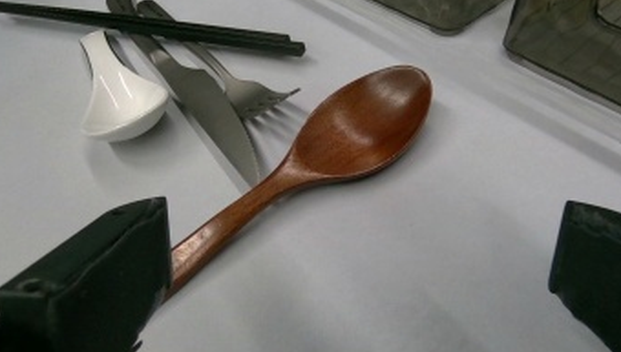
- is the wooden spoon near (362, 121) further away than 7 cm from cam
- Yes
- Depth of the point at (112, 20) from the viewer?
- 25.1 cm
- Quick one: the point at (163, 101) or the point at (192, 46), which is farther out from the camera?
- The point at (192, 46)
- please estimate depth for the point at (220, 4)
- 26.9 cm
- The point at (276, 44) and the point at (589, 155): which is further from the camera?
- The point at (276, 44)
